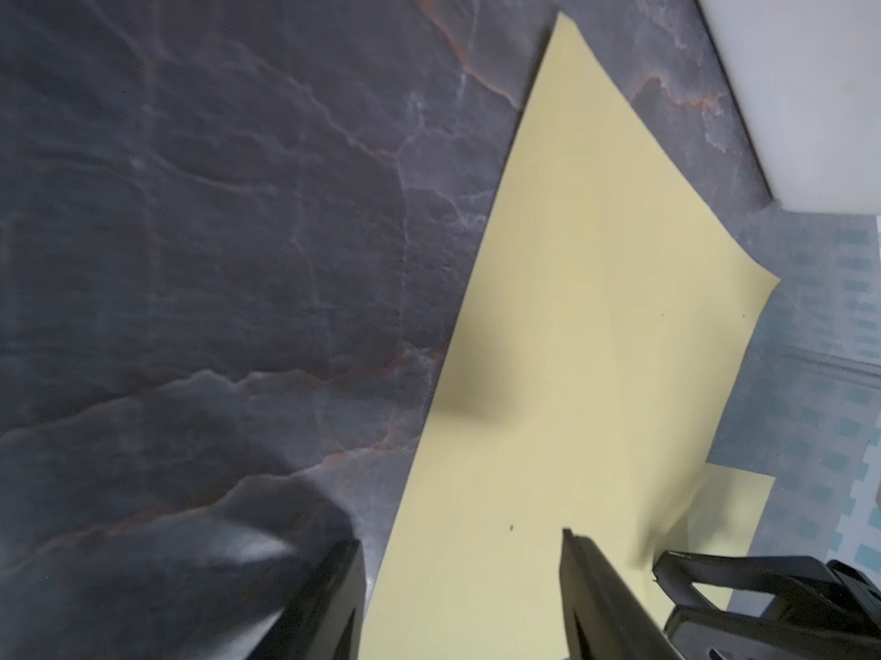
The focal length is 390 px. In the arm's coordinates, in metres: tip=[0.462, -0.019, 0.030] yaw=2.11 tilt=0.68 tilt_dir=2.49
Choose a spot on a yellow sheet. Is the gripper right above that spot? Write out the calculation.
Yellow sheet: pixel (615, 300)
Where the gripper would land: (422, 531)
Offset right in the image ≈ 0.077 m
Offset up in the image ≈ 0.053 m
Image right, in the arm's axes = (cos(yaw), sin(yaw)) = (cos(2.11), sin(2.11)) = (-0.513, 0.858)
Image up, in the arm's axes = (-sin(yaw), cos(yaw)) = (-0.858, -0.513)
Move = offset right × image right + offset up × image up = 0.077 × (-0.513, 0.858) + 0.053 × (-0.858, -0.513) = (-0.085, 0.039) m
Target = tip + move = (0.462, -0.019) + (-0.085, 0.039) = (0.377, 0.020) m
Distance to move = √((-0.085)² + 0.039²) = 0.094 m
Lined up (within 0.02 m)? 0.094 ≥ 0.02, so no
